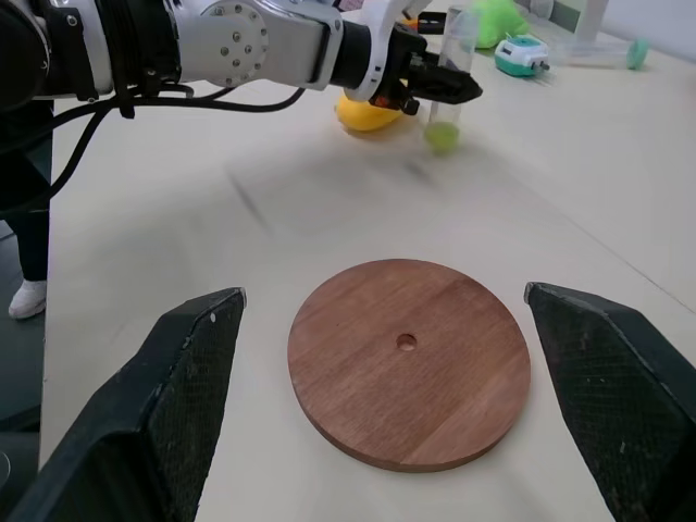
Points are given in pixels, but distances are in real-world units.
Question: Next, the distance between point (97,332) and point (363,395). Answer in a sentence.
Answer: The direct distance between point (97,332) and point (363,395) works out to 18 centimetres.

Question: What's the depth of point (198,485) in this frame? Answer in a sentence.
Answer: Seen from the camera, point (198,485) lies at a depth of 7 centimetres.

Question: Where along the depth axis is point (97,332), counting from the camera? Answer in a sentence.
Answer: Relative to the camera, point (97,332) sits at a depth of 28 centimetres.

